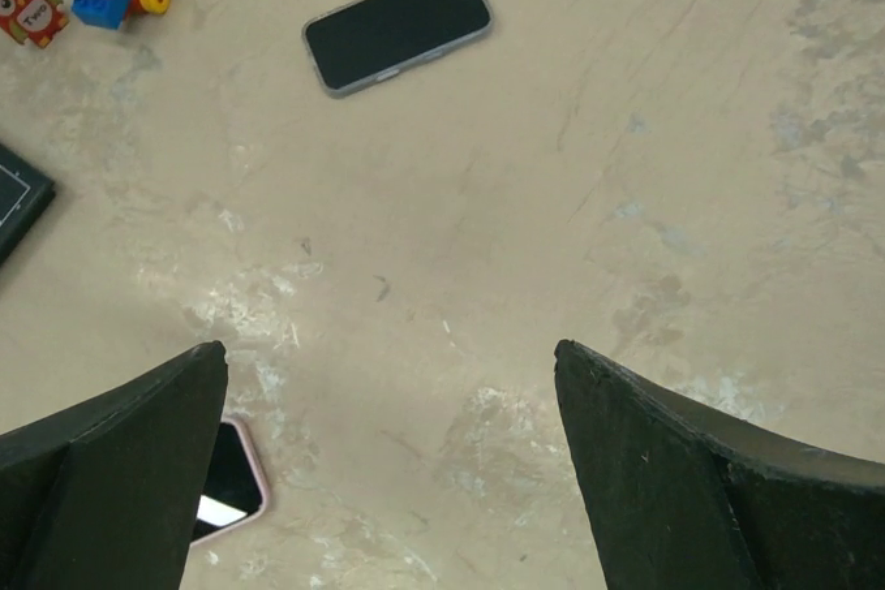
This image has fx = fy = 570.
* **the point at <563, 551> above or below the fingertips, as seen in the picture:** Below.
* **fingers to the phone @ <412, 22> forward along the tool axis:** 392 mm.
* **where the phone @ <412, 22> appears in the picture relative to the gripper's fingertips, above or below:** Above.
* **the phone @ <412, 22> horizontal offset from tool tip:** Right: 18 mm.
